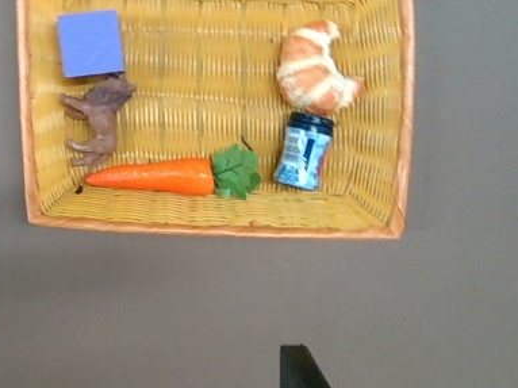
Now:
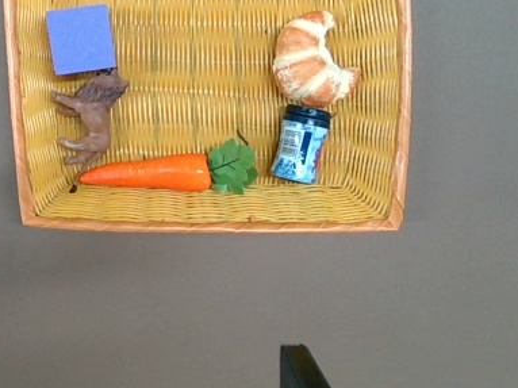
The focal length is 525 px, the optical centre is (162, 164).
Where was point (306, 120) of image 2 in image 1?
[309, 128]
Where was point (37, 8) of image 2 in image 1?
[48, 13]
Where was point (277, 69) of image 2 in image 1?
[282, 77]
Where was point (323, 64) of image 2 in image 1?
[327, 72]
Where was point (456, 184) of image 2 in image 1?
[459, 195]
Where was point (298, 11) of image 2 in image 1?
[303, 21]
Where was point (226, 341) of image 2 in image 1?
[227, 345]
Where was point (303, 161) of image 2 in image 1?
[306, 167]
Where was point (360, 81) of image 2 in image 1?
[363, 91]
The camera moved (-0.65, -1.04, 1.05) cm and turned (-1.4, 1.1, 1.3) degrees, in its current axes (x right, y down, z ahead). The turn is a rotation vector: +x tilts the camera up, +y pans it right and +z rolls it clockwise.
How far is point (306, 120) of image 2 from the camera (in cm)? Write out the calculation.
Same point in image 1: (309, 128)
Lens distortion: small
Corrected for the turn = (309, 128) rotated by (1.4, -1.1, -1.3) degrees = (297, 112)
Parallax in x = 297 − 306 = -9 px, too small to triangulate
Depth ≈ 54.0 cm
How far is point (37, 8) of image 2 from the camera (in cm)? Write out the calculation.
Same point in image 1: (48, 13)
Lens distortion: small
Corrected for the turn = (48, 13) rotated by (1.4, -1.1, -1.3) degrees = (33, 1)
Parallax in y = 1 − 8 = -7 px, too small to triangulate
Depth ≈ 53.0 cm
